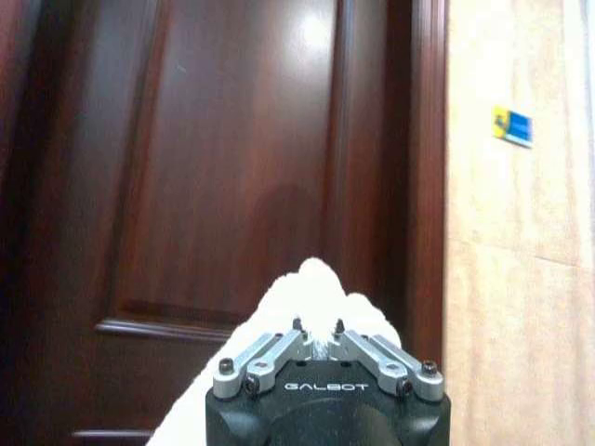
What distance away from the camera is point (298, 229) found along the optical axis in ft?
1.972

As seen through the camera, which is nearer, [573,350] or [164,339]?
[164,339]

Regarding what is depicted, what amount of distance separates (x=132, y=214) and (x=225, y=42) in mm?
304

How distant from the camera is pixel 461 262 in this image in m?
0.591

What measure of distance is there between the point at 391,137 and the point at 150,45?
1.656ft

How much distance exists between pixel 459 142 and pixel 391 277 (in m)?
0.252

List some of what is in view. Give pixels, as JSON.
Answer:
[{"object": "towel", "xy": [316, 294]}]

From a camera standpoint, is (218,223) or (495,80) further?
(495,80)

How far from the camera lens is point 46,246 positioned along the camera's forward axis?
472 millimetres

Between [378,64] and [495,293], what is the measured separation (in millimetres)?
445

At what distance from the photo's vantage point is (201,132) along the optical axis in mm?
566

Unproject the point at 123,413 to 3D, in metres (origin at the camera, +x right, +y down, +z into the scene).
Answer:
(-0.284, 0.227, 0.481)

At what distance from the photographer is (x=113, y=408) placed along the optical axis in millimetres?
478

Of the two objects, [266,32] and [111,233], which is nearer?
[111,233]

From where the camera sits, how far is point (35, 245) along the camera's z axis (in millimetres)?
467

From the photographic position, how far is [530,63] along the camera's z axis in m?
0.717

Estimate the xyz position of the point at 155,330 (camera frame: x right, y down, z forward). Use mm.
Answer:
(-244, 133, 508)

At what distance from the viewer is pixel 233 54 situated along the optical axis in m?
0.601
